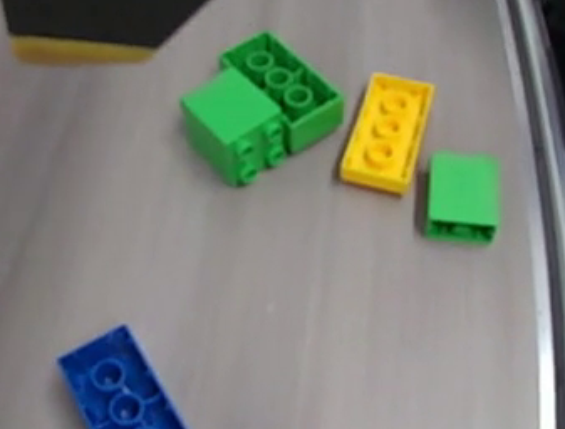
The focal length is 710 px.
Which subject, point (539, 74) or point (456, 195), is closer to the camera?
point (456, 195)

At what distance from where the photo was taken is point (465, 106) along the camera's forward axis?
352 millimetres

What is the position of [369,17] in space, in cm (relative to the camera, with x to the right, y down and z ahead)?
(5.2, -11.3, 39.5)

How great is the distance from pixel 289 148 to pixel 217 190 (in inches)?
1.55

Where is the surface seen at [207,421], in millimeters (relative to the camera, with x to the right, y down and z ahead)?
(-28, 81, 265)

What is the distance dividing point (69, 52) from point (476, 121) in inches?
9.78

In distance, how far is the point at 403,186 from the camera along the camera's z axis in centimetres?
31.4

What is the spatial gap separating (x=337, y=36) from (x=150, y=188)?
14.0 centimetres

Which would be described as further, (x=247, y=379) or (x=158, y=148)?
(x=158, y=148)

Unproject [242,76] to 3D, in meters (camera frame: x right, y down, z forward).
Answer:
(-0.018, -0.065, 0.327)

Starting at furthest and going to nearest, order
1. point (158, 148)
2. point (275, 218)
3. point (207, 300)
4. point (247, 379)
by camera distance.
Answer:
point (158, 148)
point (275, 218)
point (207, 300)
point (247, 379)

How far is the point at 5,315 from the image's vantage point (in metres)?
0.29

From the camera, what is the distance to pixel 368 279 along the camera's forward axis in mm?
298

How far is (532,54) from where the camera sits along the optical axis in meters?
0.37

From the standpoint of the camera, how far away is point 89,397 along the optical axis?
259 millimetres

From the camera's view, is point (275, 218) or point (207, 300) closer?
point (207, 300)

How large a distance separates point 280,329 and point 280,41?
149 millimetres

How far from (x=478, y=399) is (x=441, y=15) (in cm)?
22.9

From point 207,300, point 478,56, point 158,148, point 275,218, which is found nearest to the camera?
point 207,300

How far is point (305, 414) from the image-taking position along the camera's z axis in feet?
0.87

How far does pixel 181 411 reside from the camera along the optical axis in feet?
0.88

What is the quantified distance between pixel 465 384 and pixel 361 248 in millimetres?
77

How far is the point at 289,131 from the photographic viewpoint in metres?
0.32
